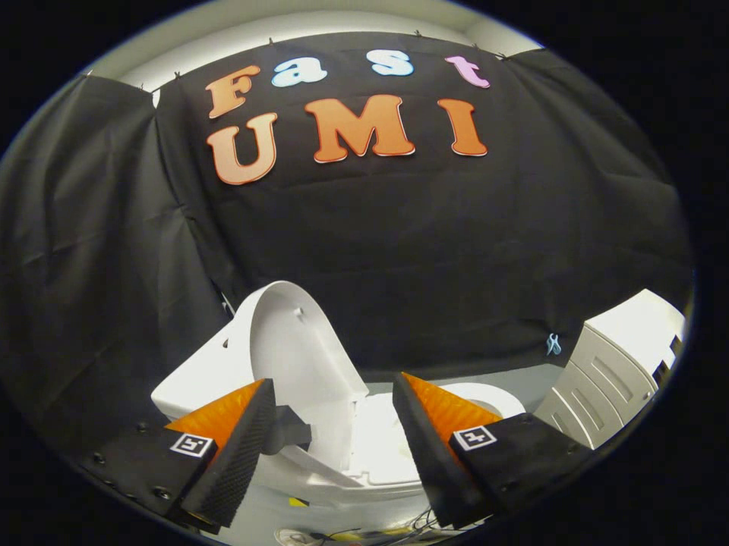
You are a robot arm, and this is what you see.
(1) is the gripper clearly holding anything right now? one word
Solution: No
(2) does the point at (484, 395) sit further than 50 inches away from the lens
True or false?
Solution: false
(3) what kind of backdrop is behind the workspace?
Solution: It's a dark, wrinkled fabric curtain hung up behind the workspace.
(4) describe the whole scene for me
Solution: A fisheye view shows two black and orange gripper fingers in front of white plastic items, including one with a raised rounded panel. Behind them hangs a black cloth with colorful letters spelling "Fast UMI". A pale slotted plastic piece sits on the right, and some cables are visible at the bottom.
